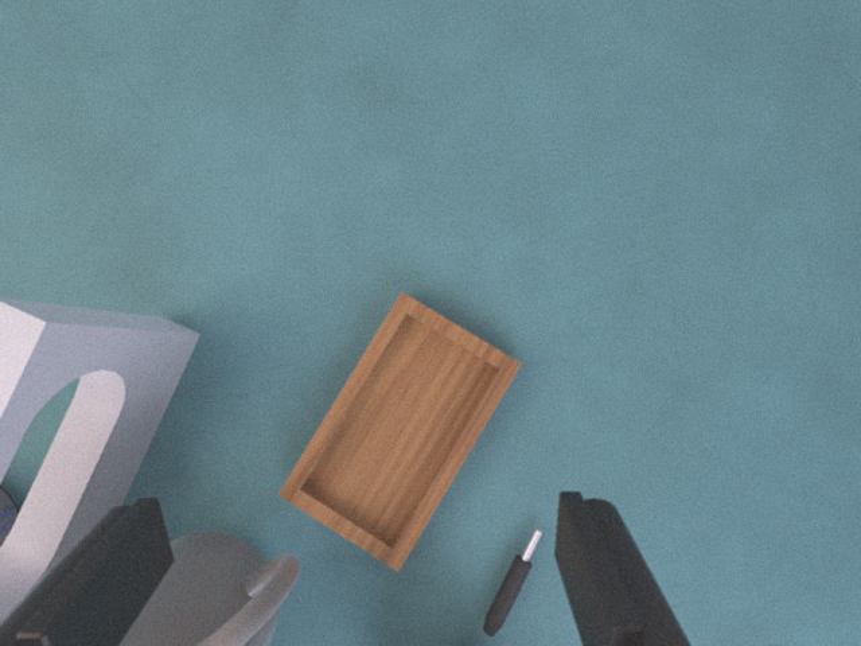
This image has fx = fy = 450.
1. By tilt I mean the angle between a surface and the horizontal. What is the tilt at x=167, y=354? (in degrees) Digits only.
90
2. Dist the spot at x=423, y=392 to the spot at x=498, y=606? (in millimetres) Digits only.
118
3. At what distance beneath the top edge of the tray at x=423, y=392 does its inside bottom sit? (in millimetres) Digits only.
8
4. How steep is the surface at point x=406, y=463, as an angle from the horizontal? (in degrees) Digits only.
0
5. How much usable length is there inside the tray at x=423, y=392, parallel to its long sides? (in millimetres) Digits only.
108
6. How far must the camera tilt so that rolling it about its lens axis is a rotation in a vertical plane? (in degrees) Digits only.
86
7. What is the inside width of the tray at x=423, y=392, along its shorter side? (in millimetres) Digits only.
57
